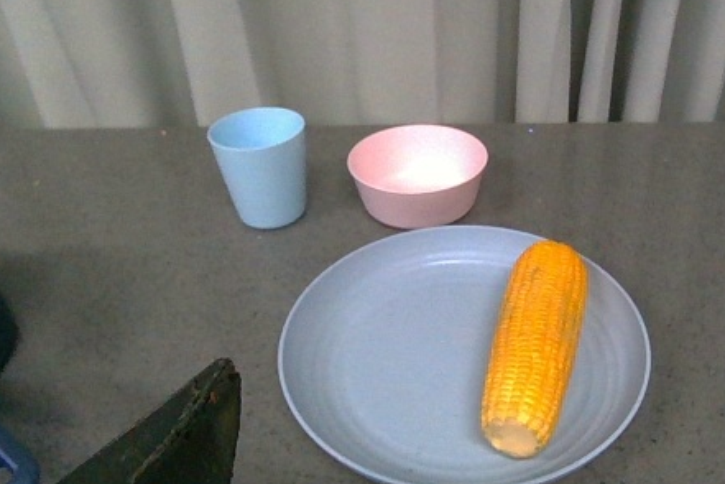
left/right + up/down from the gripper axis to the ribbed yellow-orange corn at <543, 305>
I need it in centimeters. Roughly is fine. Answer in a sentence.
To center the ribbed yellow-orange corn at <543, 305> on the tool axis, the gripper moves 4 cm right and 17 cm down.
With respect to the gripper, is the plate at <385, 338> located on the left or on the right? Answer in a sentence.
To line up with the plate at <385, 338>, the gripper must shift left.
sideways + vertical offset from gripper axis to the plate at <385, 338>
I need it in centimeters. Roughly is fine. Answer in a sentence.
The in-plane displacement from the gripper axis to the plate at <385, 338> amounts to 5 cm left and 21 cm down.
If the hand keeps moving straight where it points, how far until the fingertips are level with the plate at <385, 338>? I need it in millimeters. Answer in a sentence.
The gripper's remaining advance to be level with the plate at <385, 338> is 262 mm.
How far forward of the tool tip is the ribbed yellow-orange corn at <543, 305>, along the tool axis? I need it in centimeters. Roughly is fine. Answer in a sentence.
To be level with the ribbed yellow-orange corn at <543, 305>, the gripper must still advance 24 cm.
